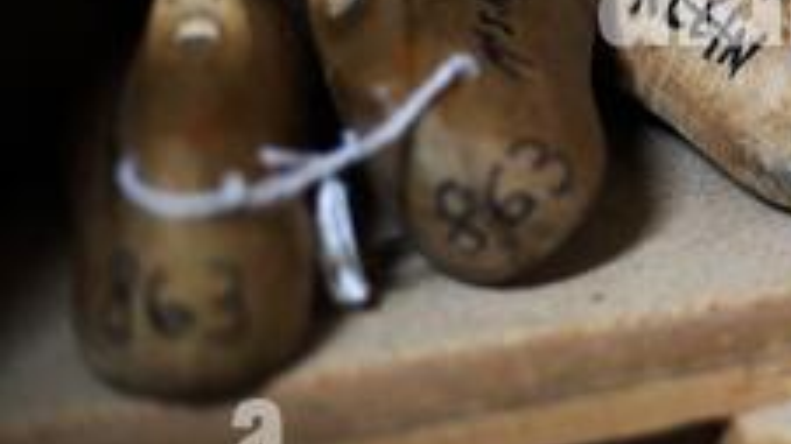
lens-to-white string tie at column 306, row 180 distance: 1.22 metres
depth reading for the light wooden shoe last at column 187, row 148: 1.20 metres
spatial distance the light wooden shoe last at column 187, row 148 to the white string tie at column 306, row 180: 0.05 metres
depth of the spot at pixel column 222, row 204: 1.19 metres
